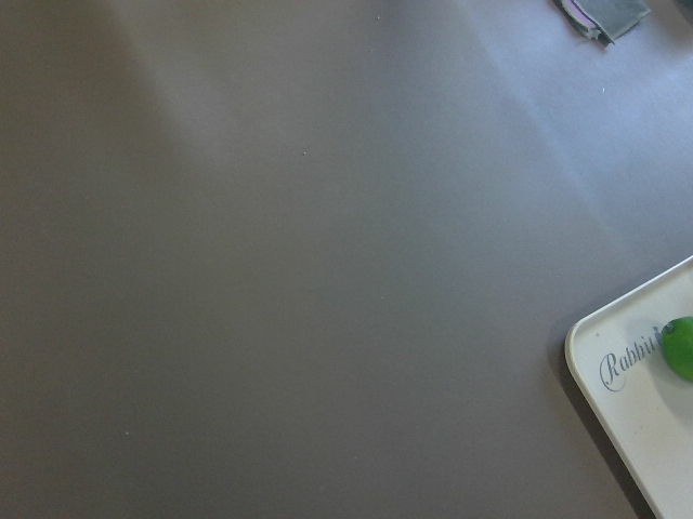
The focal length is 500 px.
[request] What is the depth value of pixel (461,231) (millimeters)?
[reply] About 412mm
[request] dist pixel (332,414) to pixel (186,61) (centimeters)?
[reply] About 29.0cm
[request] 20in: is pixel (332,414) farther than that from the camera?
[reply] No
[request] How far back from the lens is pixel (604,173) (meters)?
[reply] About 0.494m
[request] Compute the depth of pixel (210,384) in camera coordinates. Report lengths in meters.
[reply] About 0.306m
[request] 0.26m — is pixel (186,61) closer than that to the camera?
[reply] No
